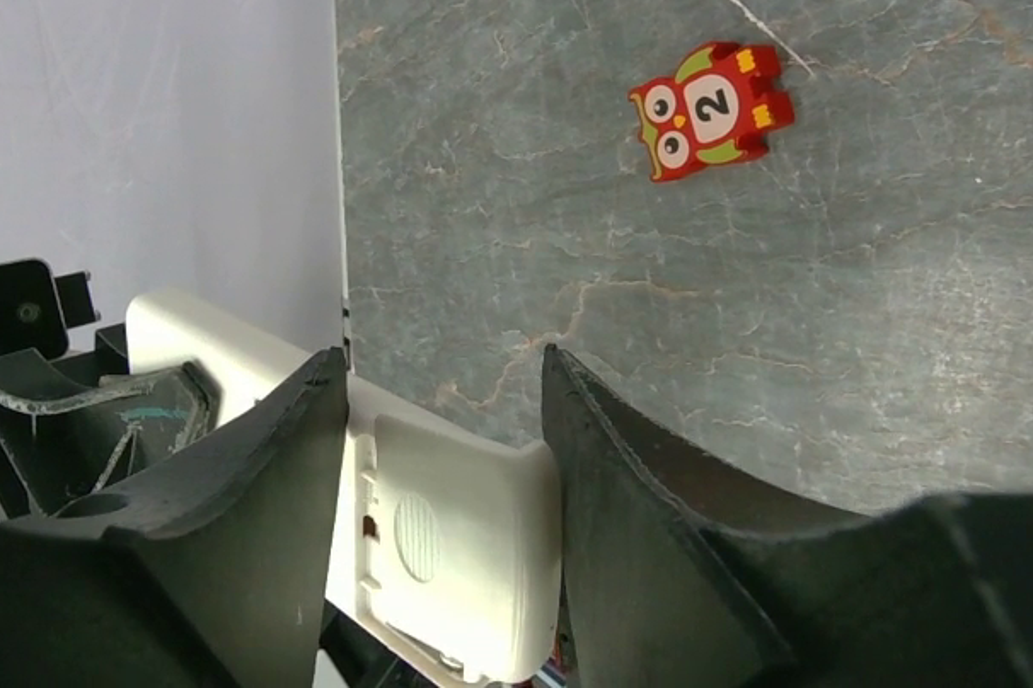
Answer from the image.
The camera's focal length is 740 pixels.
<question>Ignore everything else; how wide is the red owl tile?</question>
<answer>~2.5 inches</answer>
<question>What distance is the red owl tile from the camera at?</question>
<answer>~13.1 inches</answer>
